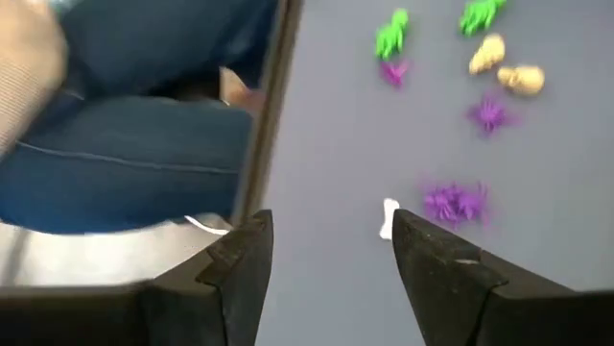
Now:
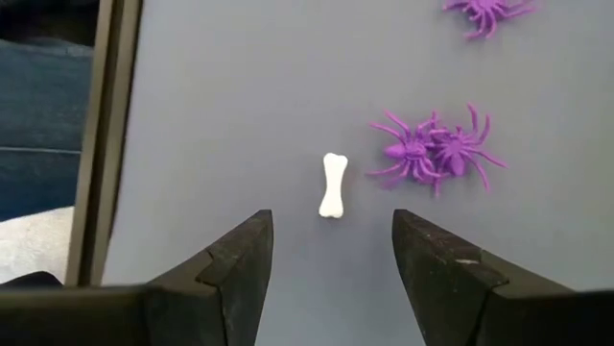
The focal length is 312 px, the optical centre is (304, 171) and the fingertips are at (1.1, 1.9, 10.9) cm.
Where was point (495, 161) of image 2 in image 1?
[494, 212]
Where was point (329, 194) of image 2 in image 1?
[386, 224]
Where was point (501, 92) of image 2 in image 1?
[499, 170]
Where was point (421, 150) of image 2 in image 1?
[445, 201]
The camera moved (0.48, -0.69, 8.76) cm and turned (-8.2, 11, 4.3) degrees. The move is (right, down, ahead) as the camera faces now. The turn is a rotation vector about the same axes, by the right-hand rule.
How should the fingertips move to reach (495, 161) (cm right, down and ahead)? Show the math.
Same point in image 1: (494, 212)
Lens distortion: small
Without the rotation = (494, 212) rotated by (8.2, -11, -4.3) degrees = (420, 155)
Parallax in x = 420 - 495 = -75 px
Pixels from centre = 420 - 304 = 116 px
Depth = (focal length * move right - pixels from centre * move ahead) / parallax = (312 * 0.48 - 116 * 8.76) / (-75) = (149.76 - 1016.16) / (-75) = -866.4 / (-75) = 11.6 cm
Right of the camera = (x - centre x) * depth / focal length = (495 - 304) * 11.6 / 312 = 7.1 cm
Down from the camera = (y - centre y) * depth / focal length = (161 - 171) * 11.6 / 312 = -0.4 cm
From the fingertips = (right, down, depth) - fingertips = (7.1, -0.4, 11.6) - (1.1, 1.9, 10.9) = (6.0, -2.3, 0.7) cm
Between the fingers? no
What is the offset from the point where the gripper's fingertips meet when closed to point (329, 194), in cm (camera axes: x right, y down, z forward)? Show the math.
Same point in image 1: (386, 224)
Lens distortion: small
Without the rotation = (386, 224) rotated by (8.2, -11, -4.3) degrees = (326, 174)
Parallax in y = 174 - 194 = -20 px
Pixels from centre = 174 - 171 = 3 px
Depth = (focal length * move down - pixels from centre * move ahead) / parallax = (312 * (-0.69) - 3 * 8.76) / (-20) = (-215.28 - 26.28) / (-20) = -241.56 / (-20) = 12.1 cm
Right of the camera = (x - centre x) * depth / focal length = (329 - 304) * 12.1 / 312 = 1.0 cm
Down from the camera = (y - centre y) * depth / focal length = (194 - 171) * 12.1 / 312 = 0.9 cm
From the fingertips = (right, down, depth) - fingertips = (1.0, 0.9, 12.1) - (1.1, 1.9, 10.9) = (-0.1, -1.0, 1.2) cm
Between the fingers? maybe
